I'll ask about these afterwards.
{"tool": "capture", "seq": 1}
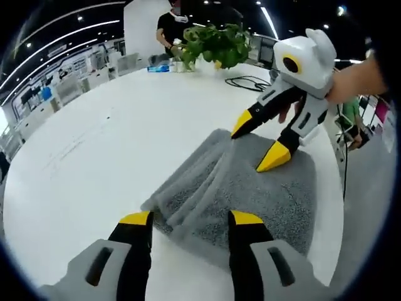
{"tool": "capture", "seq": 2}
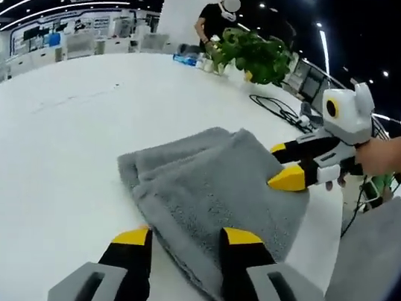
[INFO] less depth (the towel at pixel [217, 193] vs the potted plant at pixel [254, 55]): towel
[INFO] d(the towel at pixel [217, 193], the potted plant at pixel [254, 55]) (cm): 60.8
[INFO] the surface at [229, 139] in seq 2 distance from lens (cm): 20.4
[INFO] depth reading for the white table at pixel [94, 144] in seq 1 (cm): 22.3
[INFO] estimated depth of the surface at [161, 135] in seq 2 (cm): 23.5
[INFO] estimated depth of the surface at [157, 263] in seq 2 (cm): 10.2
